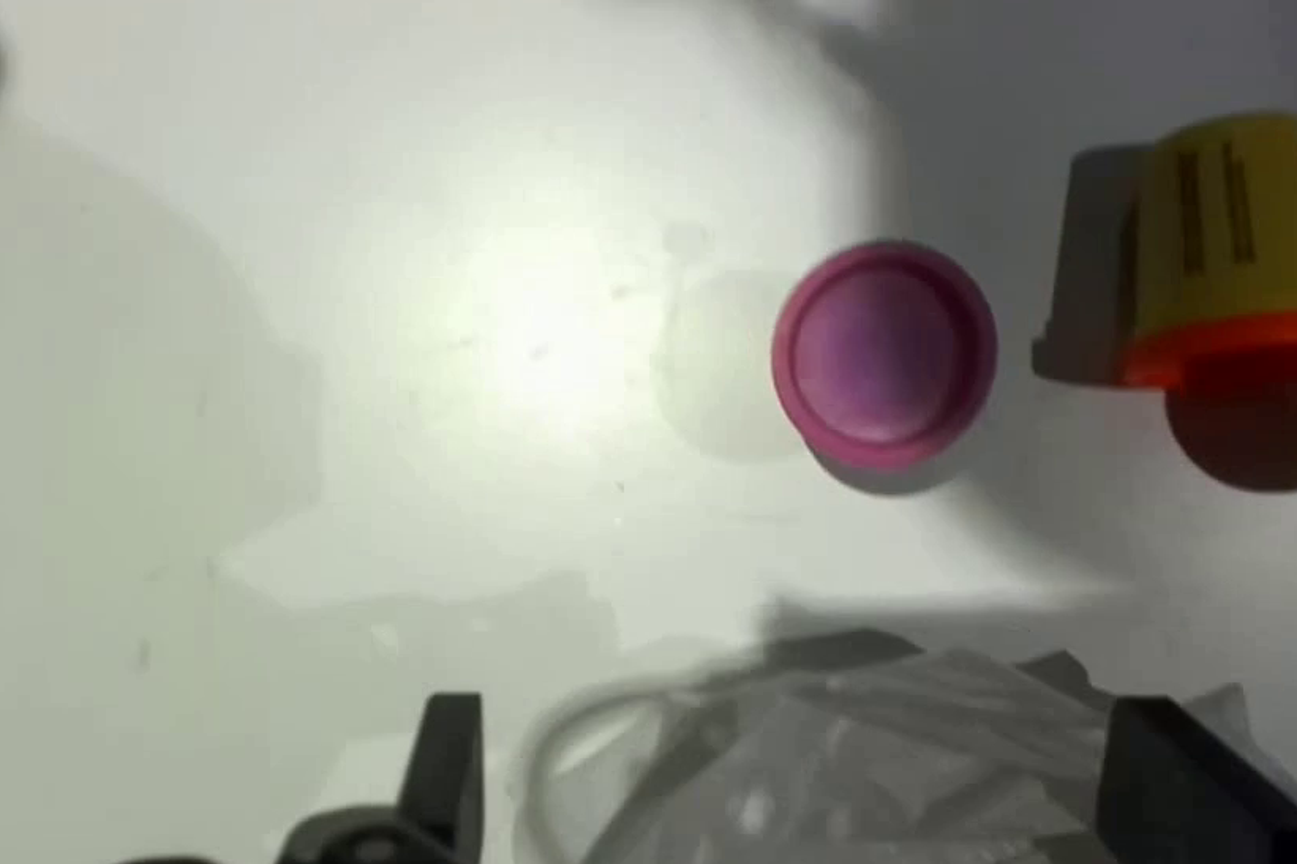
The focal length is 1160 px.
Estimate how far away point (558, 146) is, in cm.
32.8
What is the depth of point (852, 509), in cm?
32.8
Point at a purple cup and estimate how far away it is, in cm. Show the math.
Pixel: (885, 326)
Opposite edges: (884, 242), (884, 469)
Size in pixels = 469 − 242 = 227 px
Real size ≈ 5.2 cm
Distance from the camera = focal length × real size / size in pixels = 1160 × 5.2 / 227 = 26.6 cm
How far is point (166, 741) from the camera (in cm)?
36.4
